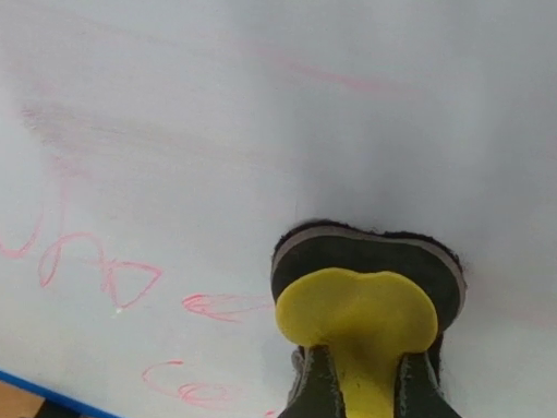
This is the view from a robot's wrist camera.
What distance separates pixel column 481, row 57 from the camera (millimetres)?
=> 109mm
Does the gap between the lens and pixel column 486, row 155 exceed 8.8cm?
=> Yep
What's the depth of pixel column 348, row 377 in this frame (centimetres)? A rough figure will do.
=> 12cm
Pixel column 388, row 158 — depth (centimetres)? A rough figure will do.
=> 13cm
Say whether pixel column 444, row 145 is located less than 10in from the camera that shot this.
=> Yep
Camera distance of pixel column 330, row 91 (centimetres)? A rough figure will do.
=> 12cm
